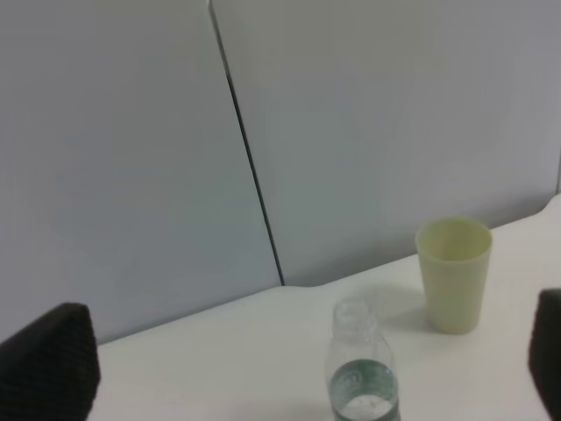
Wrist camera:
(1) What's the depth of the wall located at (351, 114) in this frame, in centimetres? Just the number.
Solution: 54.7
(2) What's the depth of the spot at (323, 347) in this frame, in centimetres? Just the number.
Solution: 52.3
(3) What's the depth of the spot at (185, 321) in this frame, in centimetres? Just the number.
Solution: 59.8
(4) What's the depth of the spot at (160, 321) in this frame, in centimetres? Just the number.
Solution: 62.4
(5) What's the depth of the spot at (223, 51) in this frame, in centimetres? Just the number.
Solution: 47.9
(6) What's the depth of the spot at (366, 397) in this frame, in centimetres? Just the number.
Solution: 35.4
